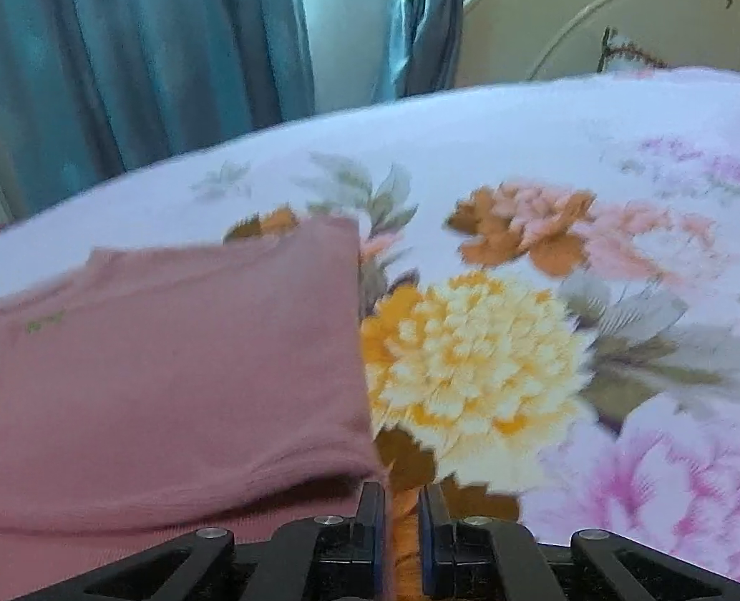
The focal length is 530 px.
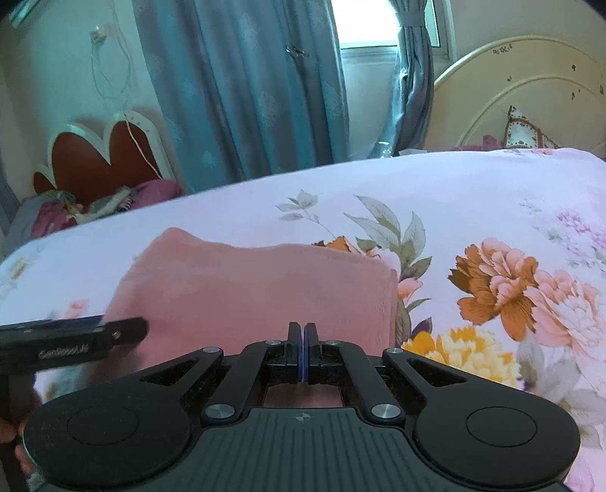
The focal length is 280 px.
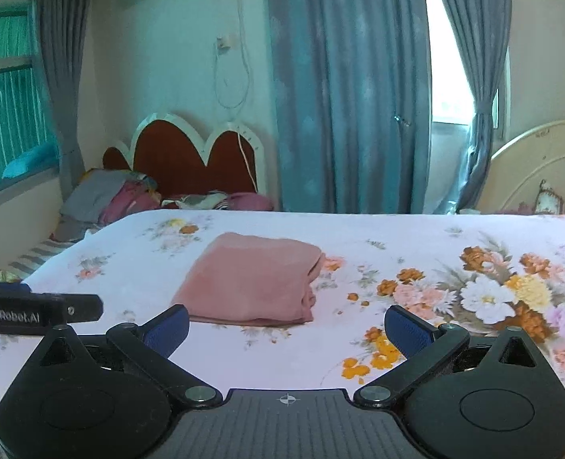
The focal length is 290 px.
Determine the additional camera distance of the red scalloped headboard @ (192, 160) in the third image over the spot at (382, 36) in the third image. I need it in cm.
The depth offset of the red scalloped headboard @ (192, 160) in the third image relative to the spot at (382, 36) in the third image is 60.4 cm.
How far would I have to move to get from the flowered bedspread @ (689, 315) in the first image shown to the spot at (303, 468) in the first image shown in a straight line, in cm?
The vector from the flowered bedspread @ (689, 315) in the first image shown to the spot at (303, 468) in the first image shown has a length of 19.5 cm.
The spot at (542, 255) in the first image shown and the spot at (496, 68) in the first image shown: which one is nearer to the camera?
Weighing the spot at (542, 255) in the first image shown against the spot at (496, 68) in the first image shown for camera distance, the nearer is the spot at (542, 255) in the first image shown.
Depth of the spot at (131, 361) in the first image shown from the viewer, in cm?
The spot at (131, 361) in the first image shown lies at roughly 25.7 cm from the camera.
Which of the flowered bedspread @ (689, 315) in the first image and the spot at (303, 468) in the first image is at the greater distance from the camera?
When the flowered bedspread @ (689, 315) in the first image and the spot at (303, 468) in the first image are compared by camera distance, the farther is the flowered bedspread @ (689, 315) in the first image.
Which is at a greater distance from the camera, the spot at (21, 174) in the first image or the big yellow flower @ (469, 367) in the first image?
Of the two, the spot at (21, 174) in the first image and the big yellow flower @ (469, 367) in the first image, the farther is the spot at (21, 174) in the first image.
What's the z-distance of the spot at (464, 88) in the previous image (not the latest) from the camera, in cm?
Along the camera's viewing axis, the spot at (464, 88) in the previous image (not the latest) is 90.2 cm out.
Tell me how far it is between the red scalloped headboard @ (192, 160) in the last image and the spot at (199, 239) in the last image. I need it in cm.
Measured in 3D, the distance from the red scalloped headboard @ (192, 160) in the last image to the spot at (199, 239) in the last image is 124.2 cm.
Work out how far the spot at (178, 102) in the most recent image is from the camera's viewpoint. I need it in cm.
As far as I can tell, the spot at (178, 102) in the most recent image is 177.4 cm from the camera.
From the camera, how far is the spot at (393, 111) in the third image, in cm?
From the lens, the spot at (393, 111) in the third image is about 139.4 cm away.
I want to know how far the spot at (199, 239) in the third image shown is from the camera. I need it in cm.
The estimated depth of the spot at (199, 239) in the third image shown from the camera is 75.9 cm.
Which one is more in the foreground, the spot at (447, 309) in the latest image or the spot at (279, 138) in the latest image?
Of the two, the spot at (447, 309) in the latest image and the spot at (279, 138) in the latest image, the one nearest the camera is the spot at (447, 309) in the latest image.
